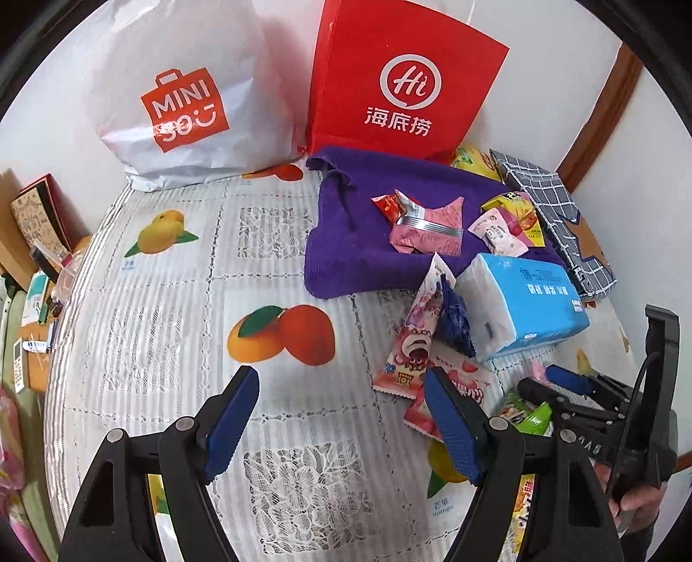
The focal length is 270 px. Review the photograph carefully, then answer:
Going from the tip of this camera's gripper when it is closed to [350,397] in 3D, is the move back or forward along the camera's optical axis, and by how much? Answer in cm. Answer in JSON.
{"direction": "forward", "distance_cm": 5.0}

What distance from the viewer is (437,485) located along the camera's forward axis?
0.481 ft

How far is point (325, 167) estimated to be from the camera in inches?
12.75

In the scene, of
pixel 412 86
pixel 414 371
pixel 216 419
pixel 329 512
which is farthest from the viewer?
pixel 412 86

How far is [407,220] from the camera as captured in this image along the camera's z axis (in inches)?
9.28

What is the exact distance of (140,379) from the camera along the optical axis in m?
0.152

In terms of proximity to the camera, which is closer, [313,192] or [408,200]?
[408,200]

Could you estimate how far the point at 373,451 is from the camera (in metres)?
0.160

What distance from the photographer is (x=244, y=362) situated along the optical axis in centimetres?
18.0

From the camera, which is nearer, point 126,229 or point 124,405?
point 124,405

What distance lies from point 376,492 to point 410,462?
0.106 ft

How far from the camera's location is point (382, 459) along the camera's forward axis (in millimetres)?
158

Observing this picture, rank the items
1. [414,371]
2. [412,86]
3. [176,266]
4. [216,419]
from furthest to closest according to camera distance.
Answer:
[412,86], [176,266], [414,371], [216,419]

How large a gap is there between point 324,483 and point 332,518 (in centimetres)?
2.7

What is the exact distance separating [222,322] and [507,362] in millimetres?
262

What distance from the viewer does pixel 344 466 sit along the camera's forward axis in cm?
15.2

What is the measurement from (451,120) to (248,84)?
0.276 metres

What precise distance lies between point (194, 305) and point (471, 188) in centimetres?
43.1

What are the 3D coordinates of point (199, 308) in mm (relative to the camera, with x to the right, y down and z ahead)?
(-116, 6, 195)

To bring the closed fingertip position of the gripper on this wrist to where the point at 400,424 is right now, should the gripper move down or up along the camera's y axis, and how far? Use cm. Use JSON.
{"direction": "down", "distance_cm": 5.5}

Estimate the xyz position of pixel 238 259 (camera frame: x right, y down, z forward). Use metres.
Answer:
(-0.094, -0.038, 0.229)

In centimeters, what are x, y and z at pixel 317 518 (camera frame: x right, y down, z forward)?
(-1.5, 13.9, 12.6)

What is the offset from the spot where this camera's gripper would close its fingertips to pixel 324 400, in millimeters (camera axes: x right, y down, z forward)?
(-11, 35, 45)

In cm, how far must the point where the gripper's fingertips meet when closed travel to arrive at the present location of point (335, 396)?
5.9

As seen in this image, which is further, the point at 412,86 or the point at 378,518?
the point at 412,86

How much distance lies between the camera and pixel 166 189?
0.268 metres

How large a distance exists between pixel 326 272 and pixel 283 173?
7.66 inches
